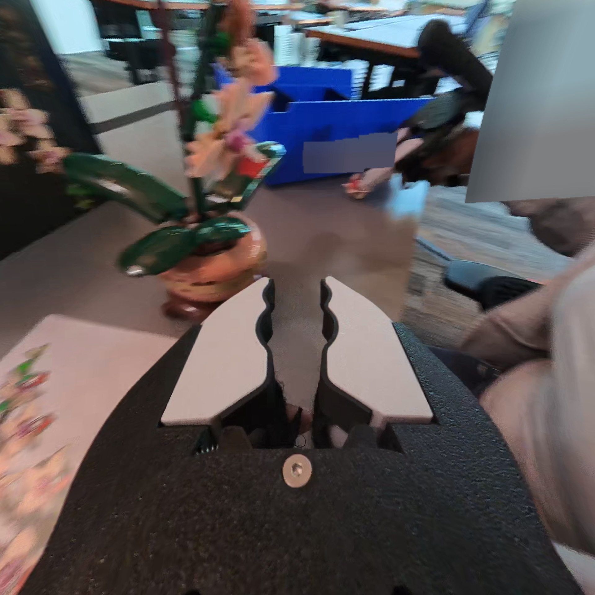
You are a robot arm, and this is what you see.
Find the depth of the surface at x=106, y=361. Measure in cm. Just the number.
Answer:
19.0
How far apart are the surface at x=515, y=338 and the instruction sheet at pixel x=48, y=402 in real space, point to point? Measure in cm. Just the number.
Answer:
43.6
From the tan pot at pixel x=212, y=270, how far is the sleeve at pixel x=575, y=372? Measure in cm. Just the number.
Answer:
24.9
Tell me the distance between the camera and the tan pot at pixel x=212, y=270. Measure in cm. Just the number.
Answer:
16.4
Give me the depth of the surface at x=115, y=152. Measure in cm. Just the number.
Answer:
40.5
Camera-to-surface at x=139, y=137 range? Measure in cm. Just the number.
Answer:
45.0
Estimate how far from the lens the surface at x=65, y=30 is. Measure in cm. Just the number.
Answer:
336.9
